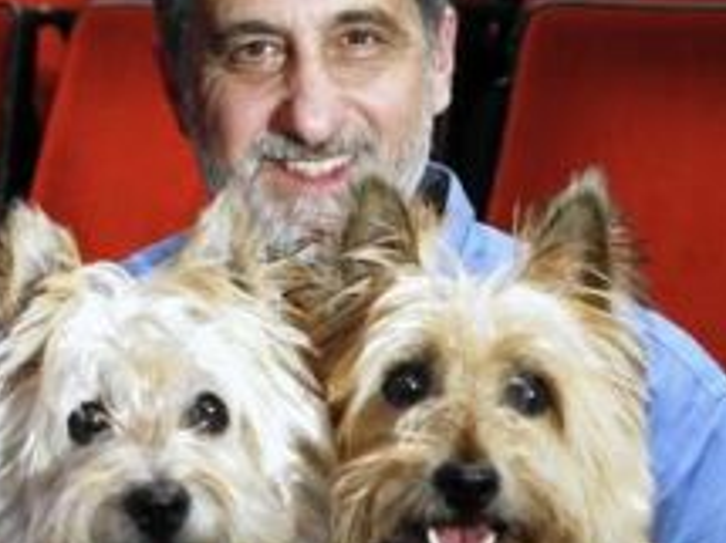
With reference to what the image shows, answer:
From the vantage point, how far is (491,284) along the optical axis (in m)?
1.02

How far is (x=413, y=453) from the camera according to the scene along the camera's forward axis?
92 cm

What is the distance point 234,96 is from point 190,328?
1.00ft

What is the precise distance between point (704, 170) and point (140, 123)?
0.57 meters

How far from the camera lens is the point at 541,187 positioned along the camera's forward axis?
6.25ft

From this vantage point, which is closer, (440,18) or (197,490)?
(197,490)

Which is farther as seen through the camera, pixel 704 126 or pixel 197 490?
pixel 704 126

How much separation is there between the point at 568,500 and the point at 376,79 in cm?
37

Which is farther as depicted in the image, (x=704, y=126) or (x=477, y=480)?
(x=704, y=126)

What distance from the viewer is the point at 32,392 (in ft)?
3.30

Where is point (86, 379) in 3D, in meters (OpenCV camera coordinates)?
(-0.11, 0.04, 0.97)

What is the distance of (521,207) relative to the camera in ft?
6.09

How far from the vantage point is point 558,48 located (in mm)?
1951

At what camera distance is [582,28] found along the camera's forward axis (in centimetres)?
195

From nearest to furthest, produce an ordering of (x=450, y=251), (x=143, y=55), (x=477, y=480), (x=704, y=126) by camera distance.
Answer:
(x=477, y=480) < (x=450, y=251) < (x=704, y=126) < (x=143, y=55)

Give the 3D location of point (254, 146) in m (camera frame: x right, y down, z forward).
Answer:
(-0.06, -0.06, 1.23)

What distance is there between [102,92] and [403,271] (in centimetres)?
123

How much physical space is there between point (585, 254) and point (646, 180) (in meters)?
0.84

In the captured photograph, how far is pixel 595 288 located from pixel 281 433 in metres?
0.16

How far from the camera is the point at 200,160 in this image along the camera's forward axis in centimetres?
129

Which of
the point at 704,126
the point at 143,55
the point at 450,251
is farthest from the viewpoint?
the point at 143,55

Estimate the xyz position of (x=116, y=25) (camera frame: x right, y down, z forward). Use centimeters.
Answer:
(-23, -23, 224)

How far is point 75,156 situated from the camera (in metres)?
2.18
